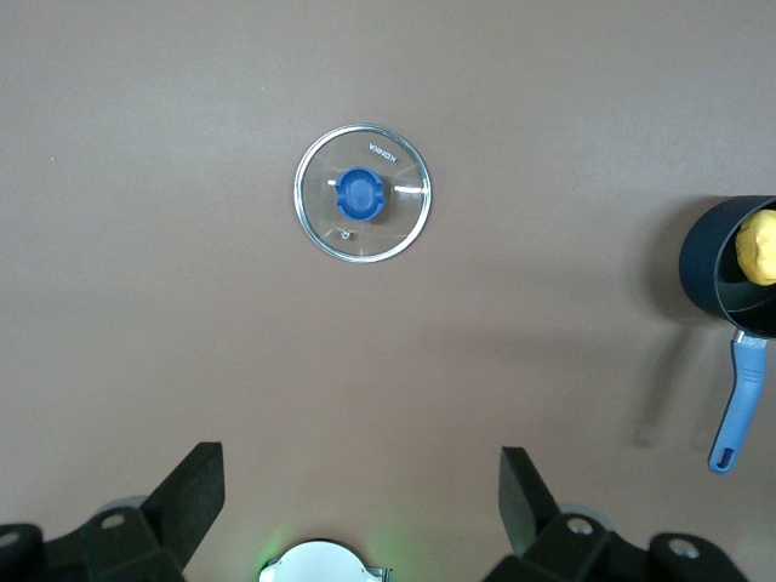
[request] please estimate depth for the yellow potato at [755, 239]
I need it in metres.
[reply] 0.551 metres or so.
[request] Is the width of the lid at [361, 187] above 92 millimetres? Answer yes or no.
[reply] Yes
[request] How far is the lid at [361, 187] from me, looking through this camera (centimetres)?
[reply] That's 54.1 centimetres.
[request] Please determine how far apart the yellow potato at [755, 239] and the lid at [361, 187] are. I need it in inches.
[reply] ~18.5 inches
